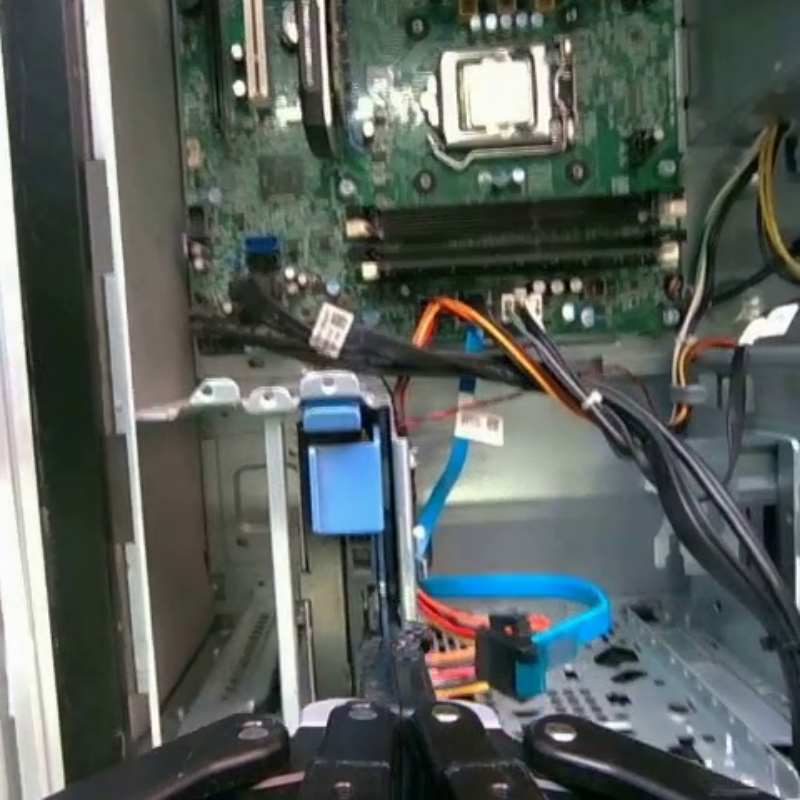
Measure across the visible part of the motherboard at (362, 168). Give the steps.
Physical size ~ 24.4 cm
Opposite edges: (184, 168), (680, 168)
Size in the image = 680 - 184 = 496 px
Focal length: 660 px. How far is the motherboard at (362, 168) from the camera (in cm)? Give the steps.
Distance = focal length * physical size / size in the image = 660 * 24.4 / 496 = 32.5 cm
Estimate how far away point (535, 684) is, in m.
0.153
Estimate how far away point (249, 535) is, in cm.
35.4
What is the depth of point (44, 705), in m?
0.376
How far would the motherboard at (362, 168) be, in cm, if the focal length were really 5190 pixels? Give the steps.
Distance = focal length * physical size / size in the image = 5190 * 24.4 / 496 = 255.3 cm
